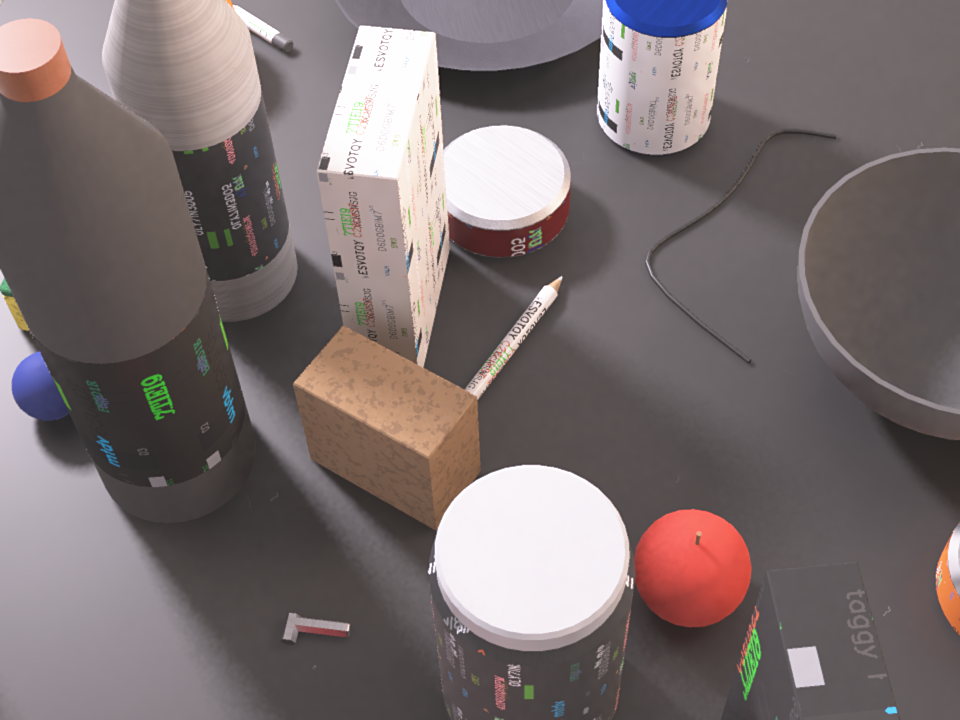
### How far does the box at (388, 190) lie from the point of view of this shot? A rough figure will do. Tell me briefly.
I'd estimate 71 centimetres.

### How far does the can at (659, 72) lie from the point of view of this shot? A rough figure will do. Tell me briefly.
I'd estimate 88 centimetres.

### How far does pixel (482, 407) lie from the point of view of this shot? A rough figure will do. Tell me briefly.
I'd estimate 84 centimetres.

### How far does pixel (130, 421) lie from the point of view of this shot? A rough figure will do. Tell me briefly.
I'd estimate 71 centimetres.

### How far does pixel (89, 51) lie from the point of view of this shot? A rough figure will do. Tell me briefly.
I'd estimate 101 centimetres.

